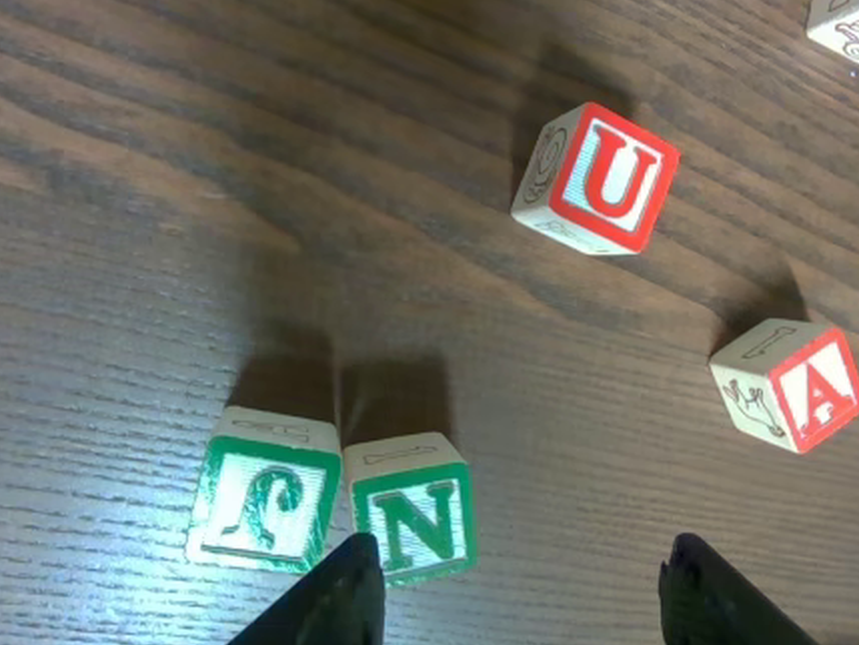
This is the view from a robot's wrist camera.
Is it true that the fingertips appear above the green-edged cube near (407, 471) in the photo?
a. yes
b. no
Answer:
b. no
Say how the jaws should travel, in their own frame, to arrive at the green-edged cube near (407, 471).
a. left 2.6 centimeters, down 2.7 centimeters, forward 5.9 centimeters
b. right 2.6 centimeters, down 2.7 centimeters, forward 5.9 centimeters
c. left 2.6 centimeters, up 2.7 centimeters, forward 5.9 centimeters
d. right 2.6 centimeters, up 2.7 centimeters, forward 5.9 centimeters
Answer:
a. left 2.6 centimeters, down 2.7 centimeters, forward 5.9 centimeters
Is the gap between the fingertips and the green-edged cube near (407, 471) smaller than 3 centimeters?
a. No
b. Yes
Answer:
a. No
